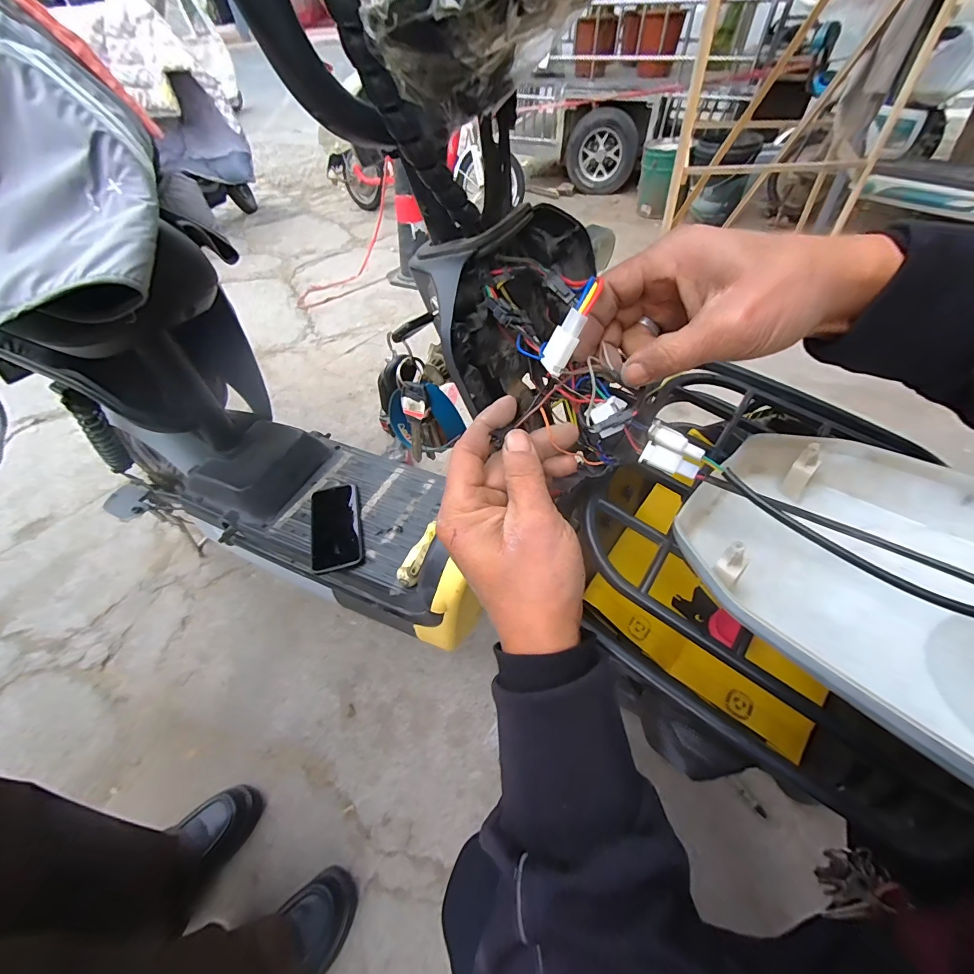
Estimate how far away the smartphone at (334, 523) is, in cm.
66.9
